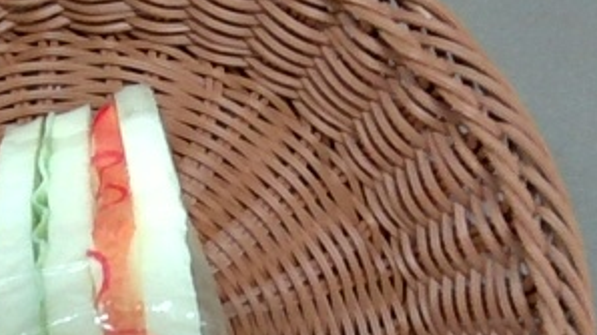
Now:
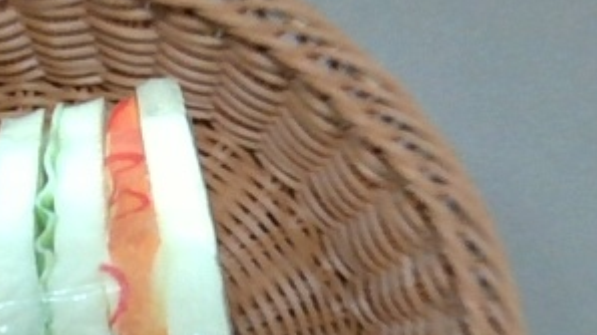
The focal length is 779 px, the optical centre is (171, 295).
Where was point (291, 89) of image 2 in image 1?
[336, 25]
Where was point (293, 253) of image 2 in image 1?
[334, 208]
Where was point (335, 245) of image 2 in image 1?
[379, 198]
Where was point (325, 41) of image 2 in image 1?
out of view
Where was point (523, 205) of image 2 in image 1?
[574, 154]
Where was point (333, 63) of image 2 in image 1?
out of view
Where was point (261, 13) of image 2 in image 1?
out of view
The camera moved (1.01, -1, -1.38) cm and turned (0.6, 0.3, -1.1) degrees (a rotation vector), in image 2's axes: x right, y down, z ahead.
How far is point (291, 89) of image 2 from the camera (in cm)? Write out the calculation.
Match in image 1: (336, 25)
Lens distortion: small
Without the rotation = (336, 25) rotated by (-0.6, -0.3, 1.1) degrees = (336, 38)
Disparity in y = 38 - 89 = -51 px
Pixels from centre = 38 - 295 = -257 px
Depth = (focal length * move down - pixels from centre * move ahead) / disparity = (779 * (-1) - (-257) * (-1.38)) / (-51) = (-779 - 354.66) / (-51) = -1133.66 / (-51) = 22.2 cm
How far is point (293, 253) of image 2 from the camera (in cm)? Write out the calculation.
Match in image 1: (334, 208)
Lens distortion: small
Without the rotation = (334, 208) rotated by (-0.6, -0.3, 1.1) degrees = (331, 219)
Disparity in x = 331 - 293 = 38 px
Pixels from centre = 331 - 171 = 160 px
Depth = (focal length * move right - pixels from centre * move ahead) / disparity = (779 * 1.01 - 160 * (-1.38)) / 38 = (786.79 - (-220.8)) / 38 = 1007.59 / 38 = 26.5 cm
